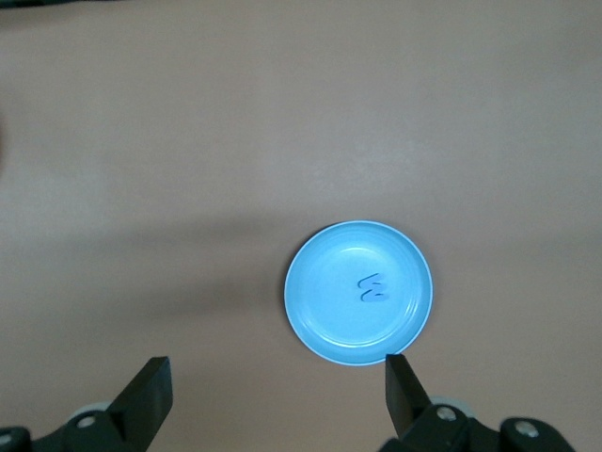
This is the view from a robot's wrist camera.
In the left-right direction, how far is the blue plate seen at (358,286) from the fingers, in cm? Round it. right 9
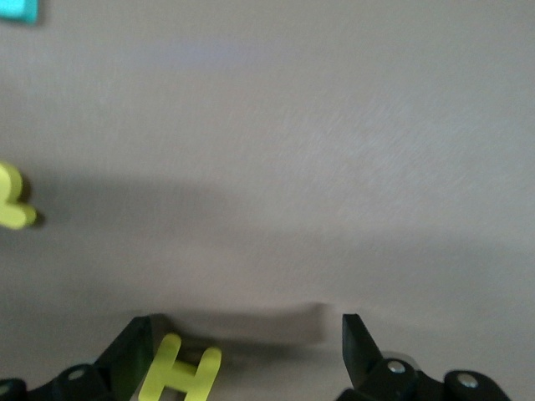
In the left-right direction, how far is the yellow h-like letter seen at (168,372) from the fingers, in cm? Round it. left 3
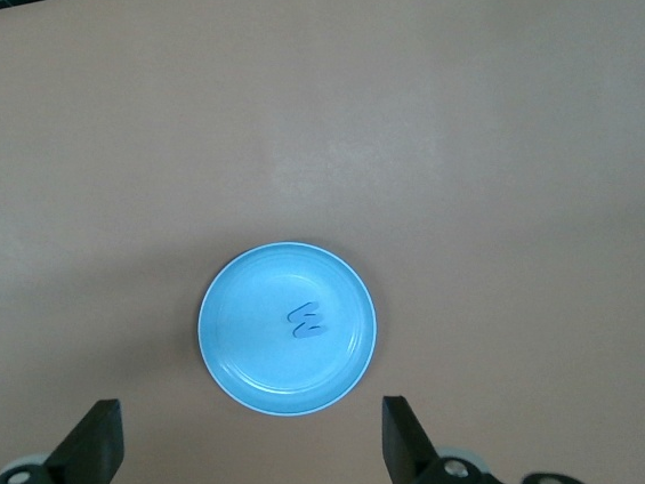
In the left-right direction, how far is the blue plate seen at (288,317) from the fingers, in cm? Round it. right 2
